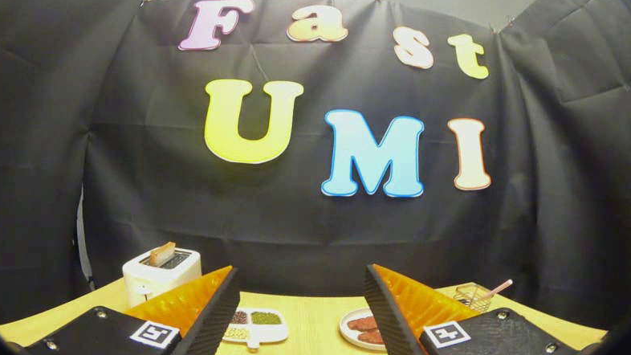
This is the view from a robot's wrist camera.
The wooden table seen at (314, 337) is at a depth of 43.0cm.
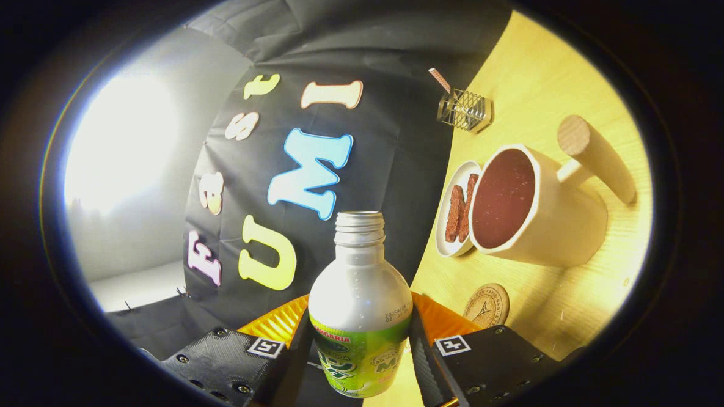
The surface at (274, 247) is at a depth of 70.2cm.
